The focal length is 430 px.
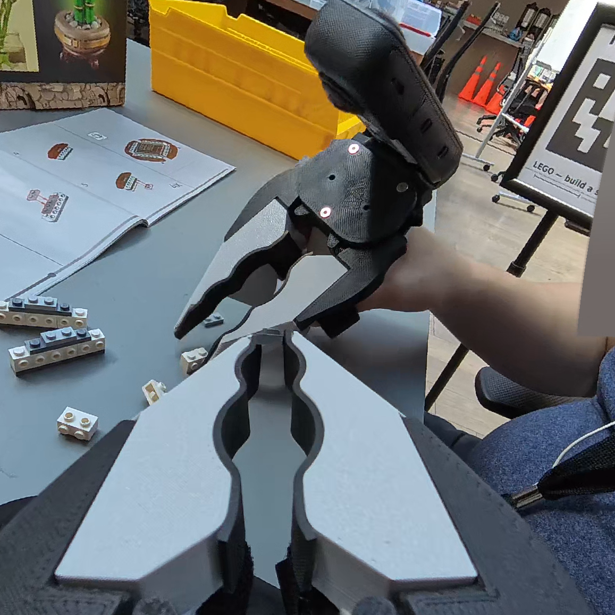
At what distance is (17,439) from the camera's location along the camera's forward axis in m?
0.18

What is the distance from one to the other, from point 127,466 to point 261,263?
0.20 metres

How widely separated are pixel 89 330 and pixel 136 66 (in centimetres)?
65.2

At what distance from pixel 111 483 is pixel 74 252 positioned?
280 millimetres

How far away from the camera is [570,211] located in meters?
0.94

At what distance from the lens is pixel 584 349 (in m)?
0.36

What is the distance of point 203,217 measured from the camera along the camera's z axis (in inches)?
16.51

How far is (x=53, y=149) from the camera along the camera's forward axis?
0.42 meters

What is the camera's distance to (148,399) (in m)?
0.22

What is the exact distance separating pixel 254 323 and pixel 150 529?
180mm

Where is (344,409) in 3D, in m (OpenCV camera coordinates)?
(0.008, 0.024, 0.096)

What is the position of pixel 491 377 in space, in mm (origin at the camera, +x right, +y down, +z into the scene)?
(203, 83, 493)

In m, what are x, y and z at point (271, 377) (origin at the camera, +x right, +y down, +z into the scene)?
(-0.026, 0.048, 0.280)

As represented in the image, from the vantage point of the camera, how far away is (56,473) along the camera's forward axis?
0.585 feet

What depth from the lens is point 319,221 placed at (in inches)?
10.12

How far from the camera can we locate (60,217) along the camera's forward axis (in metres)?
0.33
